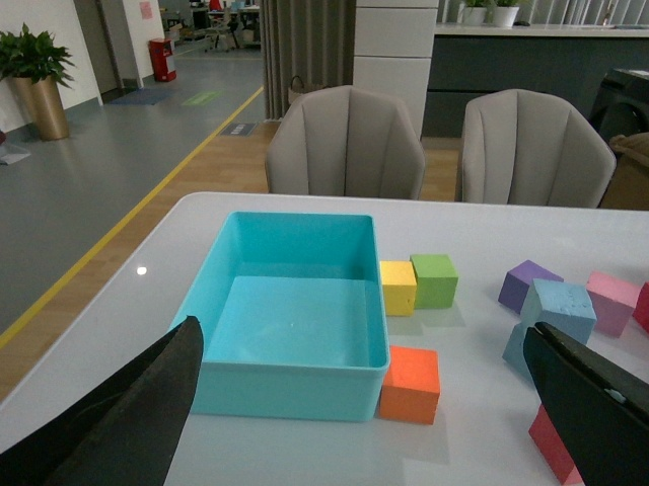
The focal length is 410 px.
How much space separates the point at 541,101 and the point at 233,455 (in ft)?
3.550

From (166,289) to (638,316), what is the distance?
2.381 feet

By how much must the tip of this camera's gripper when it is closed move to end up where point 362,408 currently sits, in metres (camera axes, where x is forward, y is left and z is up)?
(0.331, -0.033, -0.150)

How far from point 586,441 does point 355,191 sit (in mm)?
1092

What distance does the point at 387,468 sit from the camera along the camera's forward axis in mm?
410

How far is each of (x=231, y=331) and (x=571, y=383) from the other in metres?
0.529

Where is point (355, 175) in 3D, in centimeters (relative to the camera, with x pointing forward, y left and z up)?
(113.1, -8.8, 20.4)

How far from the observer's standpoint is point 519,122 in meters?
1.053

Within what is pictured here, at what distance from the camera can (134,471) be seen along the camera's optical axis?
0.072m

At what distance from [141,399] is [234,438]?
1.359 feet

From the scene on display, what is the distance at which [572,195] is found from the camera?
108.1 cm

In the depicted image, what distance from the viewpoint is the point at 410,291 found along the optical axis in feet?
1.899

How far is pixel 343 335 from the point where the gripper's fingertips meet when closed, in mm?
478

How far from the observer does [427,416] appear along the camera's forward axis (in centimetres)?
44.2

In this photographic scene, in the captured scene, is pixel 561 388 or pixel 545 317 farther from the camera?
pixel 545 317

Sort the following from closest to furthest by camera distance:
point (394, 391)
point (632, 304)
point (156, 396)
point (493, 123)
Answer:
1. point (156, 396)
2. point (394, 391)
3. point (632, 304)
4. point (493, 123)

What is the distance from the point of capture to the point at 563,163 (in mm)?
1065

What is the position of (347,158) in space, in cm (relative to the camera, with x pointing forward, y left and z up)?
(111.9, -6.5, 24.9)

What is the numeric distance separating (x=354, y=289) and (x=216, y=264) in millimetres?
220

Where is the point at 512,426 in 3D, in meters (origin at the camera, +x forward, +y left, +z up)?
(0.451, -0.212, -0.201)

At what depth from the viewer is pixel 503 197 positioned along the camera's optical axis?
1.086 m

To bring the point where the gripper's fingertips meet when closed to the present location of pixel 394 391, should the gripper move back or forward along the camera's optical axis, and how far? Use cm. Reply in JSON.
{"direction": "forward", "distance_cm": 32.5}

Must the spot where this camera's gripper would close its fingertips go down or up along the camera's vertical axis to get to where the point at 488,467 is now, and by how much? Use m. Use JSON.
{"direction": "down", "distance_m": 0.203}

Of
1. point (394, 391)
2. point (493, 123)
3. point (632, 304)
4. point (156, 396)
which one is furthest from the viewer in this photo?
point (493, 123)

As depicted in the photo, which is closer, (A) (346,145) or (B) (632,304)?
(B) (632,304)

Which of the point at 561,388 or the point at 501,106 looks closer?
the point at 561,388

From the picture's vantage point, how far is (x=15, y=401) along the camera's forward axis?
479mm
